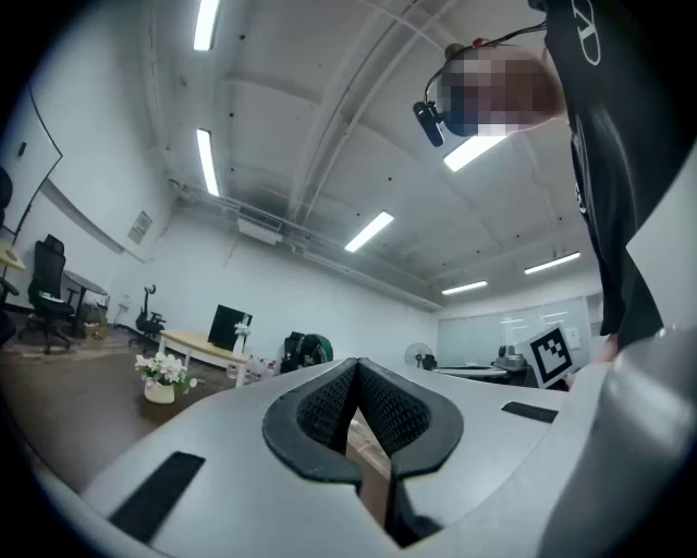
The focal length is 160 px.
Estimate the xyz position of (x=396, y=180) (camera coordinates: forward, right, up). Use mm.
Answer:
(2478, 749, 1631)

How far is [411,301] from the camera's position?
5.295 metres

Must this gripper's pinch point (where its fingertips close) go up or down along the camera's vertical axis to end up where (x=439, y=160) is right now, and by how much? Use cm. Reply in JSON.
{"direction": "up", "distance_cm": 178.8}

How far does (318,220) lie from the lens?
12.132ft

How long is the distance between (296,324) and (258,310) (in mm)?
873

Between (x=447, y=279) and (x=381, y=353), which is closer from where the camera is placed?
(x=381, y=353)

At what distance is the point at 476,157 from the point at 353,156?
1.733 m

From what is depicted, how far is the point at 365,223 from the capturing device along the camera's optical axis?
142.11 inches

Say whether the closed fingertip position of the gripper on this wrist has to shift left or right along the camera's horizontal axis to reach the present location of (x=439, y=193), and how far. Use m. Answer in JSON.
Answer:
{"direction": "right", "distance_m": 1.526}

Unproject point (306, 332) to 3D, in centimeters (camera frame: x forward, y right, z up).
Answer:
(349.8, -101.6, -123.6)

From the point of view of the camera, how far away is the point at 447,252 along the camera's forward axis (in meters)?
4.003

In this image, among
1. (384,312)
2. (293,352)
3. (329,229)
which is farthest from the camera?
(384,312)

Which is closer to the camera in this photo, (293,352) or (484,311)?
(293,352)

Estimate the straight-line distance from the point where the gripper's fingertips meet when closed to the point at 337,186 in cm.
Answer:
317.6

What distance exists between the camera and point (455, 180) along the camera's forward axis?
220.6 cm

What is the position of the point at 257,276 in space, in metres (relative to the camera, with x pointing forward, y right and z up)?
(3.330, -2.078, 0.029)

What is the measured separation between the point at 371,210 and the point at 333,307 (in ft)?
7.871

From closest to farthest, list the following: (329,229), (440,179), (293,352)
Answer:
1. (440,179)
2. (293,352)
3. (329,229)

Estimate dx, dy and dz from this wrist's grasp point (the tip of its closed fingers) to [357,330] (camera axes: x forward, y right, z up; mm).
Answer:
(3986, 135, -1309)

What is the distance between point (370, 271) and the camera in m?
4.539

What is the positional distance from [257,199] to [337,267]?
2378 mm

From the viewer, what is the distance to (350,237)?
410.6 cm

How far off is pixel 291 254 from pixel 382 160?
111.01 inches

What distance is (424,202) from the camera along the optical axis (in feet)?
9.093

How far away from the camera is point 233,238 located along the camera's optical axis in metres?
3.239

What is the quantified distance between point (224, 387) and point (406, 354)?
169.94 inches

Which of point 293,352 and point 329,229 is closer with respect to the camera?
point 293,352
